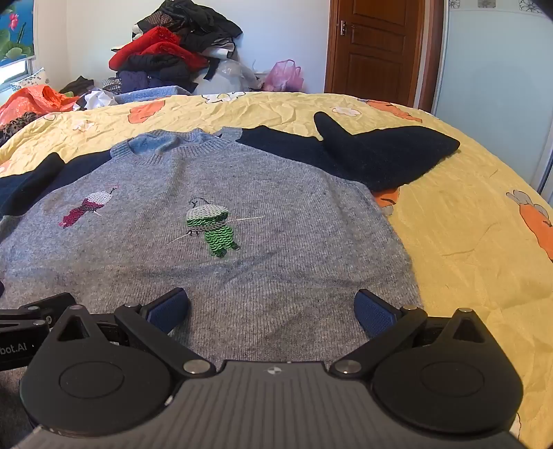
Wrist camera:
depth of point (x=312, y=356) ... 11.2 cm
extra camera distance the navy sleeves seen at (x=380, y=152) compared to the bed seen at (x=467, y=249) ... 9.0 cm
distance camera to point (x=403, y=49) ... 169.1 cm
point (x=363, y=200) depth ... 20.2 cm
